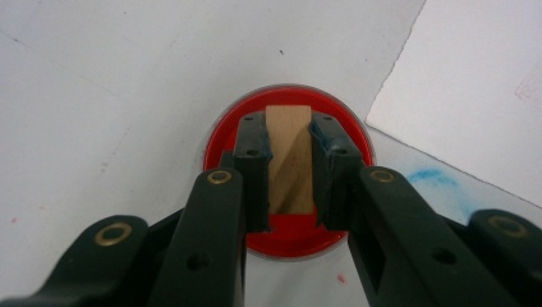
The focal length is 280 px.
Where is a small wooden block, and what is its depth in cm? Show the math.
Pixel: (286, 118)
Opposite edges: (288, 106), (290, 212)
Span in the image = √((290 - 288)² + (212 - 106)²) = 106 px
Real span ≈ 3.8 cm
Depth = focal length × real span / span in the image = 280 × 3.8 / 106 = 10.0 cm
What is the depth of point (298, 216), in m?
0.122
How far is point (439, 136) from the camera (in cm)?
13.5
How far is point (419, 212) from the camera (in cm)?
6.3
